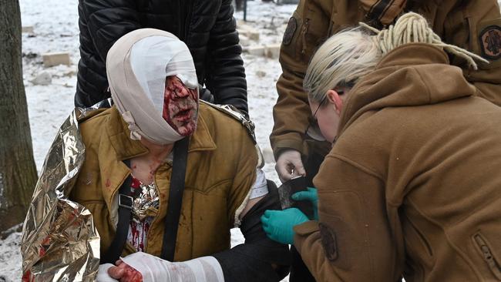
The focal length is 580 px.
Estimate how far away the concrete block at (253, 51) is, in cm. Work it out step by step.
Edge pixels: (243, 50), (264, 50)
Physical span ≈ 30.4 cm
Span in pixels = 264 − 243 = 21 px
Distance from the camera = focal length × physical span ÷ span in pixels = 580 × 30.4 ÷ 21 = 839.6 cm
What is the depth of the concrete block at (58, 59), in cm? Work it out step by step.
Edge pixels: (42, 60), (70, 58)
Physical span ≈ 36.3 cm
Span in pixels = √((70 − 42)² + (60 − 58)²) = 28 px
Distance from the camera = focal length × physical span ÷ span in pixels = 580 × 36.3 ÷ 28 = 751.9 cm
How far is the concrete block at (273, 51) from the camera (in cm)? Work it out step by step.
Edge pixels: (264, 51), (279, 51)
Physical span ≈ 20.9 cm
Span in pixels = 279 − 264 = 15 px
Distance from the camera = focal length × physical span ÷ span in pixels = 580 × 20.9 ÷ 15 = 808.1 cm
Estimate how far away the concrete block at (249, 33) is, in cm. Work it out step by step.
Edge pixels: (237, 26), (259, 39)
Physical span ≈ 39.9 cm
Span in pixels = √((259 − 237)² + (39 − 26)²) = 26 px
Distance from the camera = focal length × physical span ÷ span in pixels = 580 × 39.9 ÷ 26 = 890.1 cm
